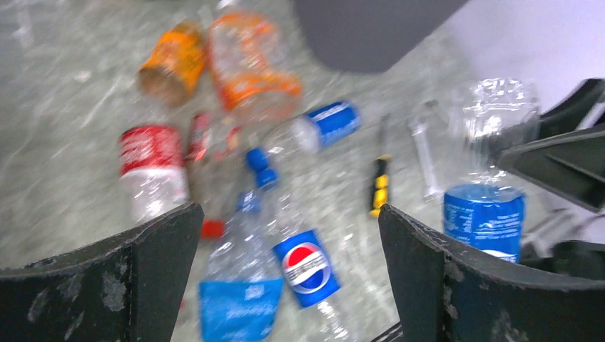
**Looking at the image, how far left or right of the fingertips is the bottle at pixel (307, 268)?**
Right 1.2 cm.

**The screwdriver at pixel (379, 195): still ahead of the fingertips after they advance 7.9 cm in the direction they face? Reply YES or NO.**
YES.

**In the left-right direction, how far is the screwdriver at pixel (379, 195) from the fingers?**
Right 11.9 cm.

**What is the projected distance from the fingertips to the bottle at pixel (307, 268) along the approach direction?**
About 5.3 cm.

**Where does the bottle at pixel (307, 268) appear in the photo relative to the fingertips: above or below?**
Below.

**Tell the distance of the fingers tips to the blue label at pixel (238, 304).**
About 21.5 cm.

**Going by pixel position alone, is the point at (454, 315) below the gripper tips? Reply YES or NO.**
YES.

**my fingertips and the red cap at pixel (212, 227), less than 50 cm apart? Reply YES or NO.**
YES.

